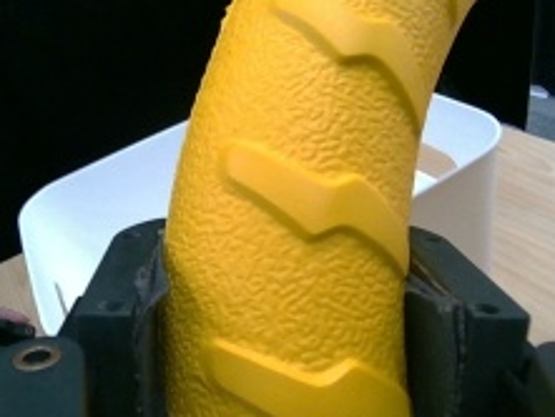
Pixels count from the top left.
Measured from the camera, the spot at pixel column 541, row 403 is 0.069 meters away.
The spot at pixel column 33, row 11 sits 1.144 meters from the camera.
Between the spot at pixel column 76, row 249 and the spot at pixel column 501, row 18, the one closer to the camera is the spot at pixel column 76, row 249.
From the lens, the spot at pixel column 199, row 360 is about 0.080 meters away.
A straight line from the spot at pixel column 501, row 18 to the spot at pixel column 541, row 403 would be 1.419 meters long.
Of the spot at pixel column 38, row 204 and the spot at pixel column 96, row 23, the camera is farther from the spot at pixel column 96, row 23.
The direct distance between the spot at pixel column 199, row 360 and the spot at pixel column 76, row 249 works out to 0.316 meters.
